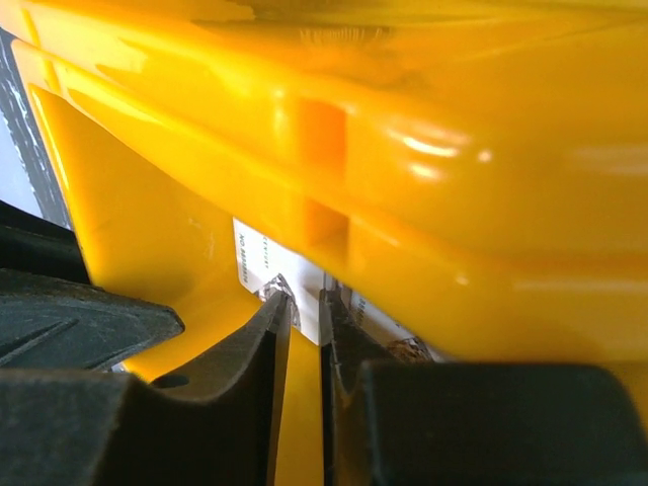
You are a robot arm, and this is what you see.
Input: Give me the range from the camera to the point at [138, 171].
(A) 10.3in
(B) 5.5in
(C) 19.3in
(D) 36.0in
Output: B
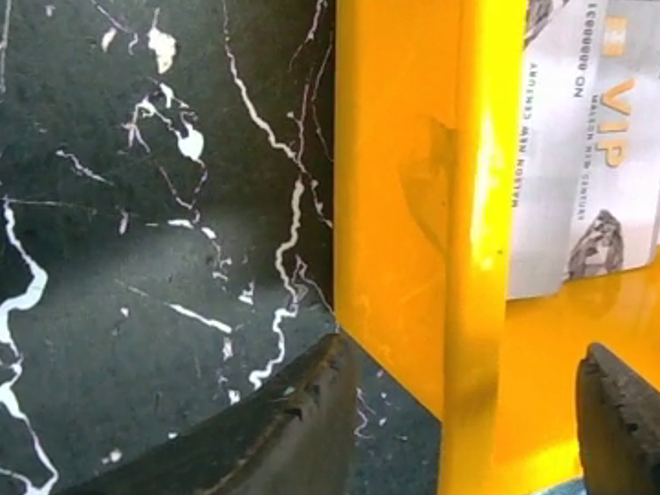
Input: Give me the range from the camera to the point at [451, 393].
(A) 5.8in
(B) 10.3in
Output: A
